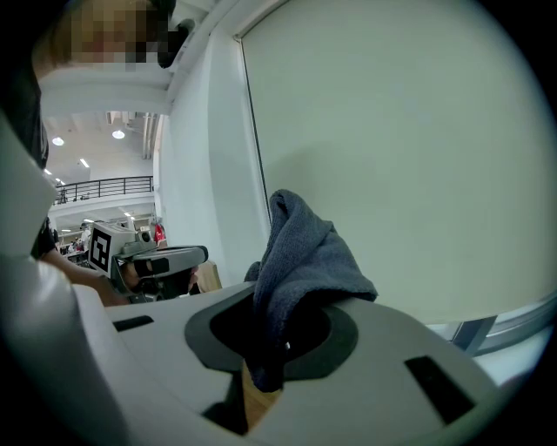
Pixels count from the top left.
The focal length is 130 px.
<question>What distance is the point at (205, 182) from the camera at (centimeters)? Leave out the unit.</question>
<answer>45.2</answer>
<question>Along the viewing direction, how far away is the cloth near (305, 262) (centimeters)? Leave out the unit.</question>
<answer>9.1</answer>
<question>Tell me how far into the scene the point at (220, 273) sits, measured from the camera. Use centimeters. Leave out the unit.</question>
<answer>47.1</answer>
